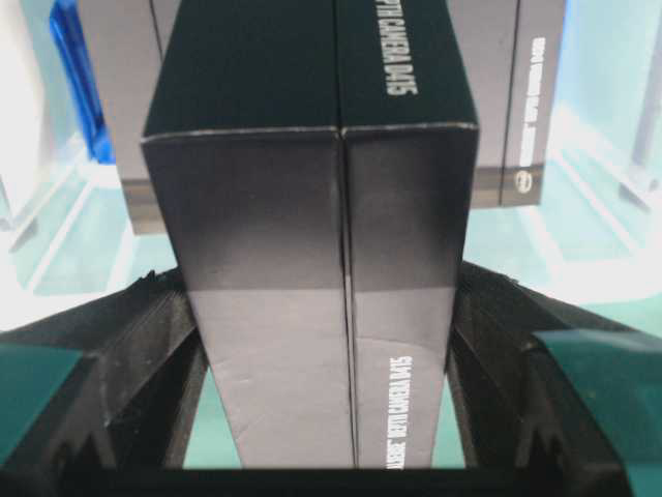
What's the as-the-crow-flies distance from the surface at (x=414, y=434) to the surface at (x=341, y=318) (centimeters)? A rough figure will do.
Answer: 5 centimeters
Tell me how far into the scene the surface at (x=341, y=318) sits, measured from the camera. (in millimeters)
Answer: 132 millimeters
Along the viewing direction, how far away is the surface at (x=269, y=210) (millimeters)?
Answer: 112 millimeters
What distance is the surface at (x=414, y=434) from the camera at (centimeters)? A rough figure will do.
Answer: 16 centimeters
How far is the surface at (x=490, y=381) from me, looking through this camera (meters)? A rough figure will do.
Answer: 0.13 meters
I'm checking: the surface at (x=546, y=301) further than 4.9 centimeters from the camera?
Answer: yes
